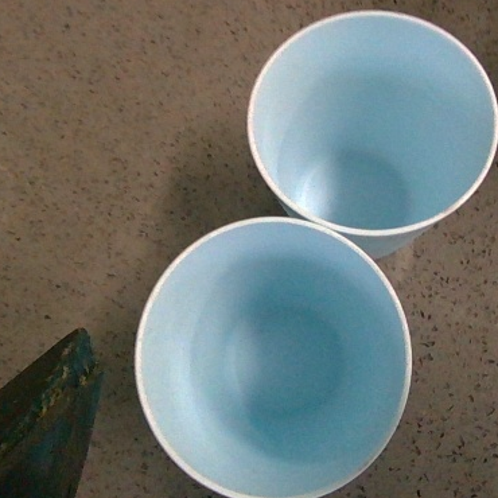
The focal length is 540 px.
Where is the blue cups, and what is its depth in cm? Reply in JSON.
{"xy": [275, 357], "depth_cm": 22.5}
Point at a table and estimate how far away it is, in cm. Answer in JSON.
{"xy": [101, 2], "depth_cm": 28.8}
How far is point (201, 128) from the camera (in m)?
0.259
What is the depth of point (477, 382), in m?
0.216
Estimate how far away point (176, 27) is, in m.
0.278
